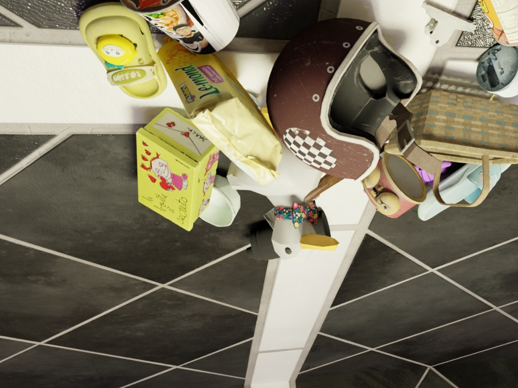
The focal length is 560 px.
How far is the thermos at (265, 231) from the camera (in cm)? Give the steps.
Edge pixels: (247, 248), (330, 232)
Actual size parallel to the image plane ≈ 20.0 cm
Apparent size = √((330 − 247)² + (248 − 232)²) = 85 px
Depth = focal length × actual size ÷ apparent size = 560 × 20.0 ÷ 85 = 131.8 cm
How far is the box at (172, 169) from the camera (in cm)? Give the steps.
Edge pixels: (178, 112), (179, 226)
Actual size parallel to the image plane ≈ 20.6 cm
Apparent size = √((179 − 178)² + (226 − 112)²) = 114 px
Depth = focal length × actual size ÷ apparent size = 560 × 20.6 ÷ 114 = 101.2 cm
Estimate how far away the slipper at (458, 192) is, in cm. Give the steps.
Edge pixels: (422, 220), (505, 164)
Actual size parallel to the image plane ≈ 21.6 cm
Apparent size = √((505 − 422)² + (220 − 164)²) = 100 px
Depth = focal length × actual size ÷ apparent size = 560 × 21.6 ÷ 100 = 121.0 cm
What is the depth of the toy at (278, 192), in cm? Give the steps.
Edge pixels: (222, 179), (340, 179)
Actual size parallel to the image plane ≈ 20.5 cm
Apparent size = 340 − 222 = 118 px
Depth = focal length × actual size ÷ apparent size = 560 × 20.5 ÷ 118 = 97.3 cm
